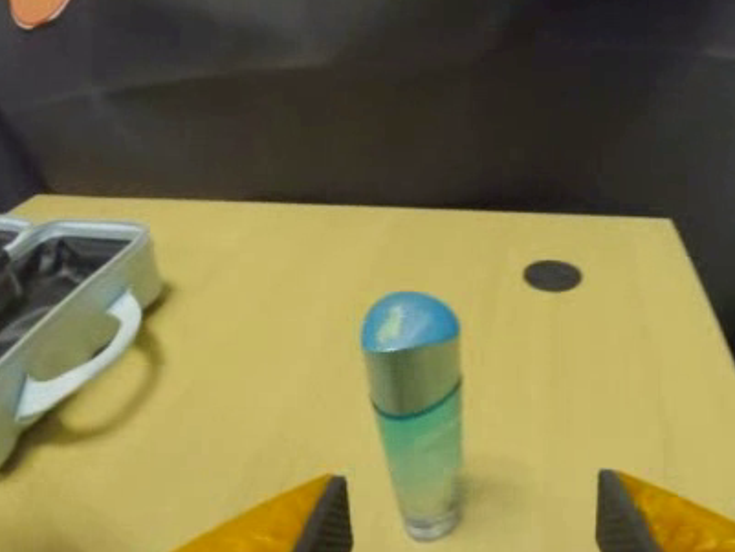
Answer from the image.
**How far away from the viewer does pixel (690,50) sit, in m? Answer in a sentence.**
Seen from the camera, pixel (690,50) lies at a depth of 0.555 meters.

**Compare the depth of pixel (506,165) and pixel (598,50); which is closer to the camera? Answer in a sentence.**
Between pixel (598,50) and pixel (506,165), the nearer to the camera turns out to be pixel (598,50).

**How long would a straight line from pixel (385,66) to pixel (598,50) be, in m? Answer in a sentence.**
The distance of pixel (385,66) from pixel (598,50) is about 0.248 meters.

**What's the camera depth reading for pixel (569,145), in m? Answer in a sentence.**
The range from the camera to pixel (569,145) is 0.663 meters.

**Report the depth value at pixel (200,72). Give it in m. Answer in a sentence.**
The scene depth at pixel (200,72) is 0.743 meters.

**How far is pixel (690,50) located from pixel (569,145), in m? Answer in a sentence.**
Pixel (690,50) and pixel (569,145) sit about 0.194 meters from each other.

